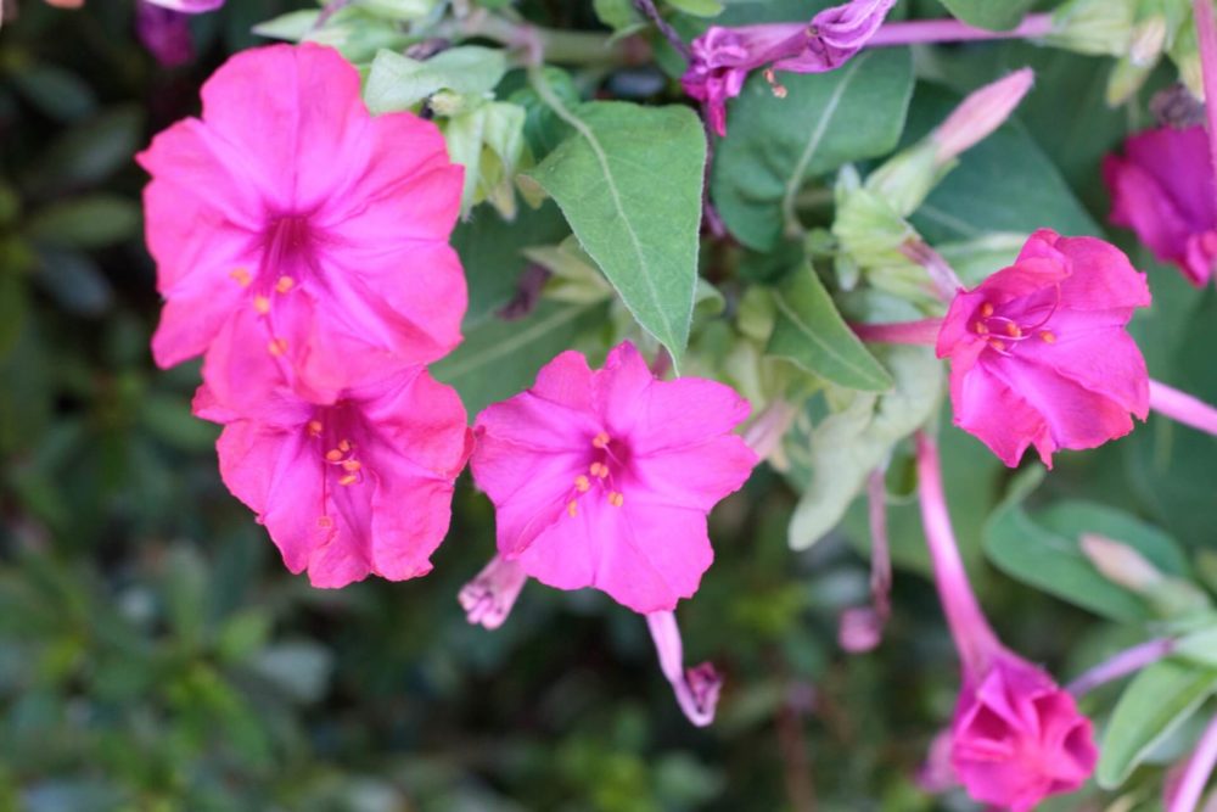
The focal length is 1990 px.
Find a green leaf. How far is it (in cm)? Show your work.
Position in the image: (634, 203)
Opposite edges: (603, 104), (678, 362)
Size in pixels = sqrt((678 - 603)**2 + (362 - 104)**2) = 269 px
Physical size ~ 2.7 cm
Distance = focal length * physical size / size in pixels = 1990 * 2.7 / 269 = 20.0 cm
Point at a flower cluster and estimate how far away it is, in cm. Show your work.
Position in the image: (314, 308)
Opposite edges: (263, 49), (369, 571)
Size in pixels = sqrt((369 - 263)**2 + (571 - 49)**2) = 533 px
Physical size ~ 5.1 cm
Distance = focal length * physical size / size in pixels = 1990 * 5.1 / 533 = 19.0 cm
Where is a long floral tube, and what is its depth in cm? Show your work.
Position in the image: (951, 564)
Opposite edges: (917, 435), (980, 671)
Size in pixels = sqrt((980 - 917)**2 + (671 - 435)**2) = 244 px
Physical size ~ 3.0 cm
Distance = focal length * physical size / size in pixels = 1990 * 3.0 / 244 = 24.5 cm
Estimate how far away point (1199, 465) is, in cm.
28.7
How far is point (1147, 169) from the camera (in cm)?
24.4
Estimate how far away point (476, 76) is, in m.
0.20
